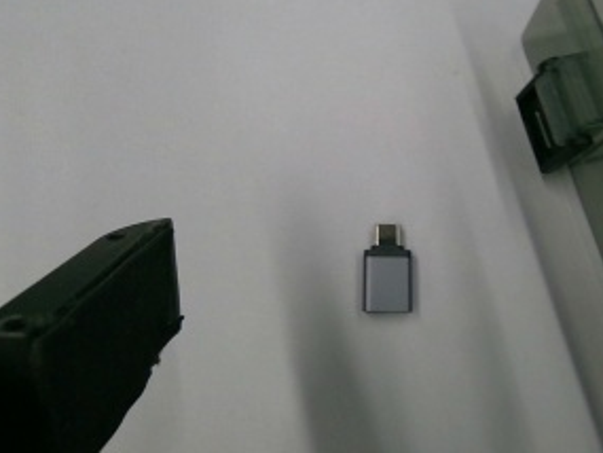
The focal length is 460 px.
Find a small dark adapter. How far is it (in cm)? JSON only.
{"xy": [388, 257], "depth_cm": 13.8}
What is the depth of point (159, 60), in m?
0.163
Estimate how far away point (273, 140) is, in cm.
15.4
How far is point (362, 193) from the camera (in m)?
0.149
